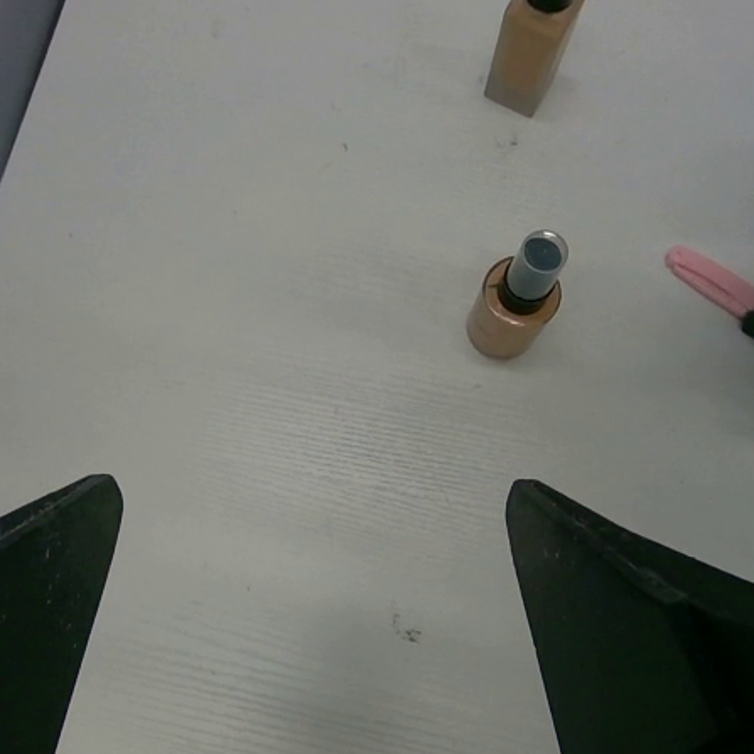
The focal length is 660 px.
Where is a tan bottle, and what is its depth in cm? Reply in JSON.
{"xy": [537, 26], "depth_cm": 31.3}
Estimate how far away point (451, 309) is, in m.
0.353
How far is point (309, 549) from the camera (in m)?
0.332
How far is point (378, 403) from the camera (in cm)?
34.5
